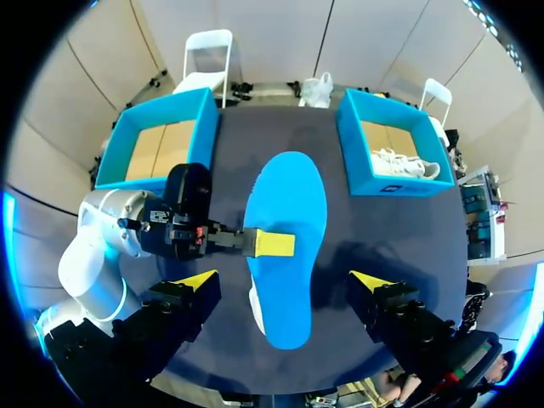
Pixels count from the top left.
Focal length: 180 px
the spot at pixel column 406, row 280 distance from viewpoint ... 45 centimetres
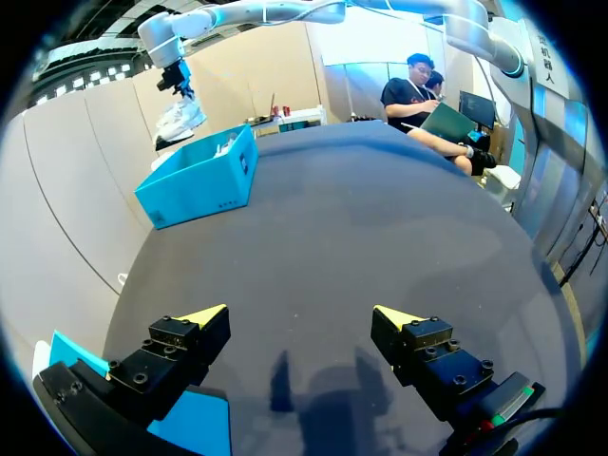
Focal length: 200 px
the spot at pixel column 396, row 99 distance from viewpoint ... 108 centimetres
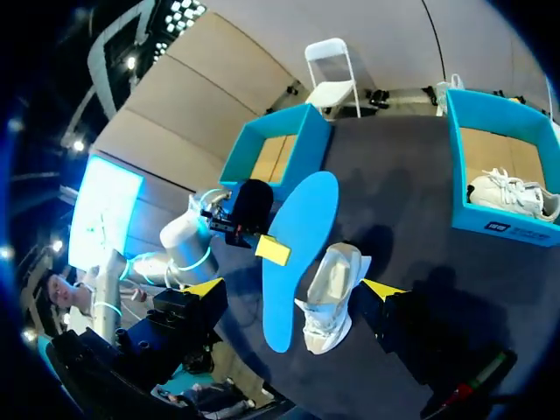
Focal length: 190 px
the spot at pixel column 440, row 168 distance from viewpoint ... 35 centimetres
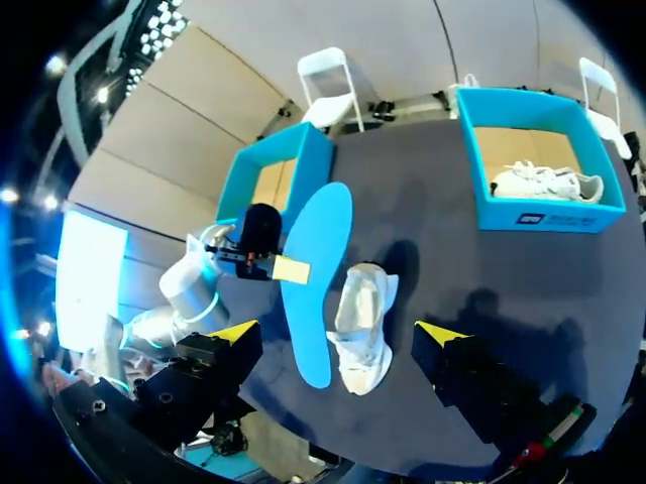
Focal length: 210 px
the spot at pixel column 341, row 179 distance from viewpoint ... 60 centimetres
